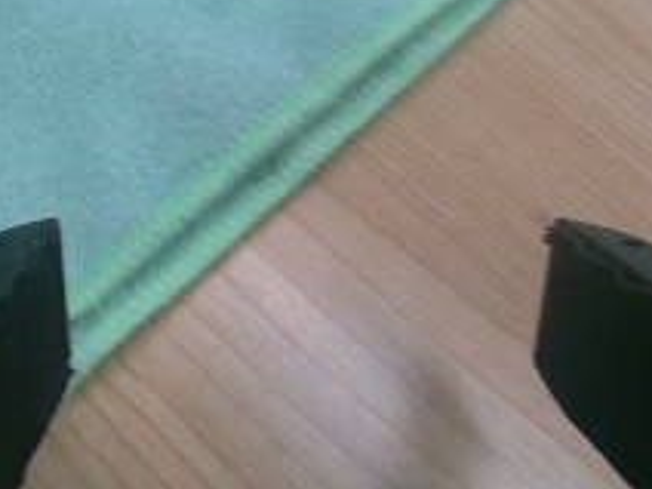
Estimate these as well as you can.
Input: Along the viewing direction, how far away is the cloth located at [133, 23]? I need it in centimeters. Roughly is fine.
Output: I'd say 16 cm.
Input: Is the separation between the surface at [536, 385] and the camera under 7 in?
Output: Yes
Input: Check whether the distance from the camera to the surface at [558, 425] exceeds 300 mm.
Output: No
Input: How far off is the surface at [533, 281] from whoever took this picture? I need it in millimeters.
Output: 145 mm, roughly.
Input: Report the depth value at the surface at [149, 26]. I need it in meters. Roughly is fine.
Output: Around 0.16 m.
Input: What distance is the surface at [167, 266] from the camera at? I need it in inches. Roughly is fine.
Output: It's roughly 5 in from the lens.
